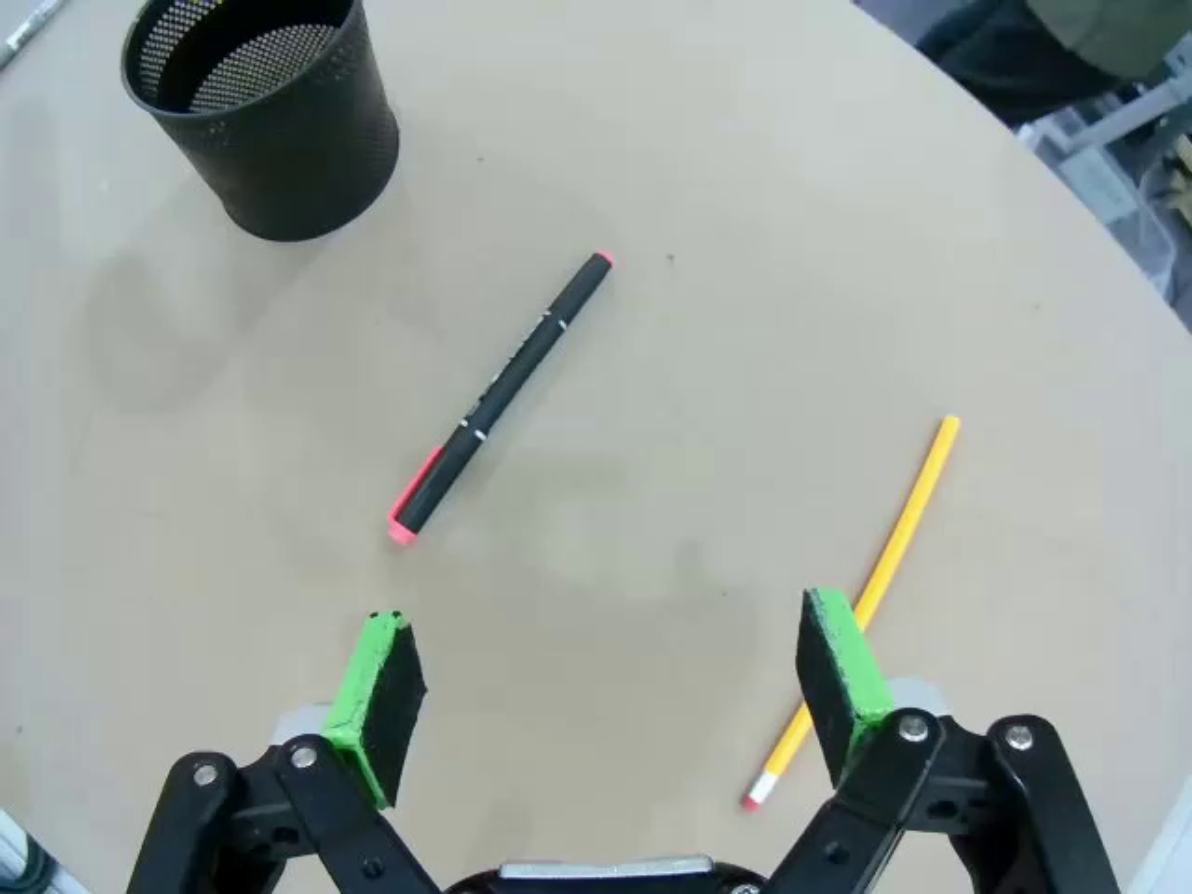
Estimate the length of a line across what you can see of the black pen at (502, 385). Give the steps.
True size ≈ 13.0 cm
Opposite edges: (392, 538), (599, 253)
Size in pixels = √((599 - 392)² + (538 - 253)²) = 352 px
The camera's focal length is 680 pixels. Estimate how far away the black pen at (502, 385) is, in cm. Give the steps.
Distance from the camera = focal length · true size / size in pixels = 680 · 13.0 / 352 = 25.1 cm
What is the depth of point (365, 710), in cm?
10.1
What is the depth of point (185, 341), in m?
0.231
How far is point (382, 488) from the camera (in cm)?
23.9
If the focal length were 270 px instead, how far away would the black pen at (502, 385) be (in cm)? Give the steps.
Distance from the camera = focal length · true size / size in pixels = 270 · 13.0 / 352 = 10.0 cm
